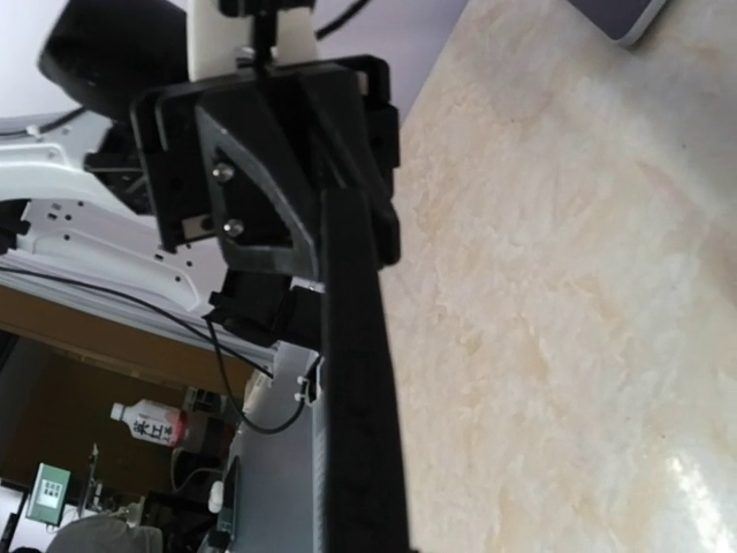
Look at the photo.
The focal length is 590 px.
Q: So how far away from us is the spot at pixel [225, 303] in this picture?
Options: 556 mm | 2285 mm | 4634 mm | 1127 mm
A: 556 mm
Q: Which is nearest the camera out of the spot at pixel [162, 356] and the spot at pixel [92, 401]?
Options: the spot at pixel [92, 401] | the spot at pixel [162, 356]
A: the spot at pixel [162, 356]
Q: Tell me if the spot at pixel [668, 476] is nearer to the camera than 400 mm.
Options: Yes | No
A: Yes
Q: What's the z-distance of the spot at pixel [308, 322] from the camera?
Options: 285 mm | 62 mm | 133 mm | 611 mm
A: 611 mm
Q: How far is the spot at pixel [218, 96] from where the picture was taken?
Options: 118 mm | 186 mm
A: 186 mm
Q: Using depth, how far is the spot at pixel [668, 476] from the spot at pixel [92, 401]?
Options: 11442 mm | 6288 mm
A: 6288 mm
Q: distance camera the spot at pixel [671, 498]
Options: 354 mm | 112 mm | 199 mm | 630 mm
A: 199 mm
